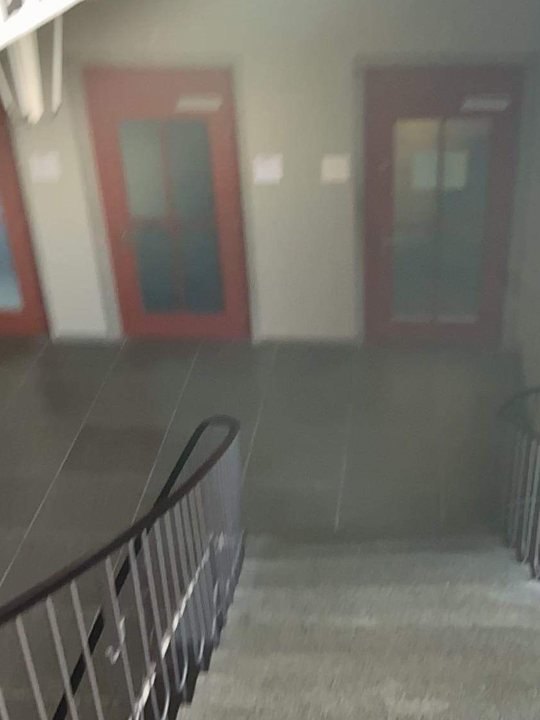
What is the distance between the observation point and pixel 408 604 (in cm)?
477

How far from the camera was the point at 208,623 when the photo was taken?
172 inches

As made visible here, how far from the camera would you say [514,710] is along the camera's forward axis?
3.67m

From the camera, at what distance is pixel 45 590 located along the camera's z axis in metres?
2.42

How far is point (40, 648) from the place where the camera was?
2380mm
